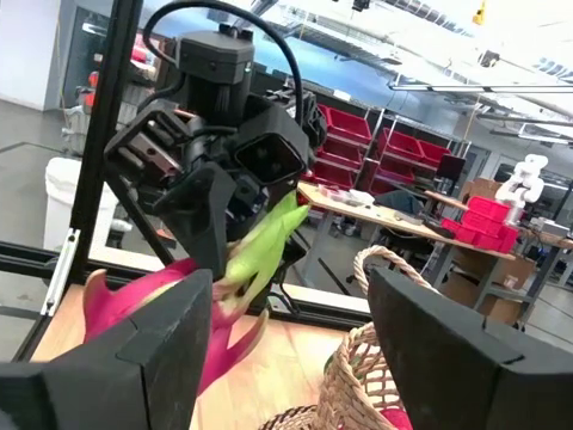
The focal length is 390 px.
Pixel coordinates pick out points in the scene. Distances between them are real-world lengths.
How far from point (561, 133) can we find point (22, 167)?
639.8 cm

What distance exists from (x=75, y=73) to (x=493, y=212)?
497.4 cm

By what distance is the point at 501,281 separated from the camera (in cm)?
340.3

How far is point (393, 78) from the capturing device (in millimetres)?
5180

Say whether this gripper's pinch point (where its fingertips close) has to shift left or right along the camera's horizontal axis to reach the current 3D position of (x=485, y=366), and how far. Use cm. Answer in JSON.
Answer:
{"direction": "right", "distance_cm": 3.0}

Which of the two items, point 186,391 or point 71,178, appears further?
point 71,178

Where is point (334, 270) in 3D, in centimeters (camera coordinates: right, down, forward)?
(44.1, 51.9, 366.7)

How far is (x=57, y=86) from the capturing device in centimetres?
488.1

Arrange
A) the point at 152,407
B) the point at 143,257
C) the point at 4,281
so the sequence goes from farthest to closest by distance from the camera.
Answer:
the point at 4,281 > the point at 143,257 > the point at 152,407

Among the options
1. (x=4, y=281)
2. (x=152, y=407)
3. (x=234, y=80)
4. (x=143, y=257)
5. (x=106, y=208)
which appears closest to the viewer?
(x=152, y=407)

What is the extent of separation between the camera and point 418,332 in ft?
0.27

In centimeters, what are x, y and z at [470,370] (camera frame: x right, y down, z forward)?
(3.1, 2.6, 6.7)

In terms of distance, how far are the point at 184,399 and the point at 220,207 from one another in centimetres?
18.8

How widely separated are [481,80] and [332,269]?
126.55 inches

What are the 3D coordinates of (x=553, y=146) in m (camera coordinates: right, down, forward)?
(3.568, -0.923, 5.499)

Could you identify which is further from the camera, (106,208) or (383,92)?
(383,92)

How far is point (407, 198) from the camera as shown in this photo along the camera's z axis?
3.51 m

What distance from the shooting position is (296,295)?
92.4cm

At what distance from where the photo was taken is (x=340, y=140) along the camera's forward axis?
4283 millimetres

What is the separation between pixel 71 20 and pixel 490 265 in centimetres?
540.4

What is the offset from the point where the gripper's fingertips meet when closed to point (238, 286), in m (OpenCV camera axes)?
(-0.030, 0.023, 0.121)

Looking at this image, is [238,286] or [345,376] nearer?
[238,286]

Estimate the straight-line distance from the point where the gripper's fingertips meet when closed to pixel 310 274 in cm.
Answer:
327.5

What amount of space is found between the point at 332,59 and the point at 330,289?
123.70 inches

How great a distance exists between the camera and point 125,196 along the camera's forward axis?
0.65 metres

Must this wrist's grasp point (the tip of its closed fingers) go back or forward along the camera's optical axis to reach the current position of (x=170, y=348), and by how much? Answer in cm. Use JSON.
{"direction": "back", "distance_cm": 4.2}

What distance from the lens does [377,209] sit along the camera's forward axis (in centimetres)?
303.5
